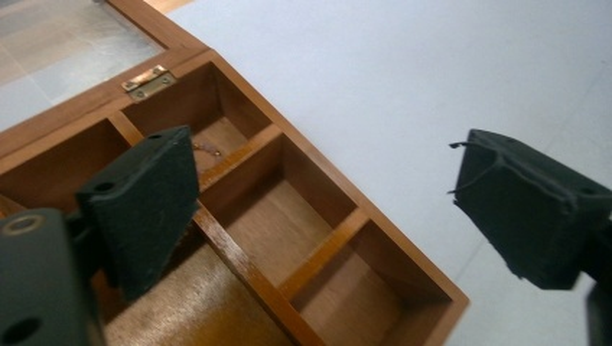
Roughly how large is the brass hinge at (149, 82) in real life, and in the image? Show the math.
Physical size ~ 2.4 cm
Endpoints: (129, 93), (169, 73)
Apparent size = sqrt((169 - 129)**2 + (93 - 73)**2) = 45 px
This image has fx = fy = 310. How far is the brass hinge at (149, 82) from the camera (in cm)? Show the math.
Depth = focal length * physical size / apparent size = 310 * 2.4 / 45 = 16.5 cm
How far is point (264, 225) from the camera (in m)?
0.19
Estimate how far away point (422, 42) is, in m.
0.29
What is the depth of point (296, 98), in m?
0.24
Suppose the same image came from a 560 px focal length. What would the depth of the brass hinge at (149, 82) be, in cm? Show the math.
Depth = focal length * physical size / apparent size = 560 * 2.4 / 45 = 29.9 cm
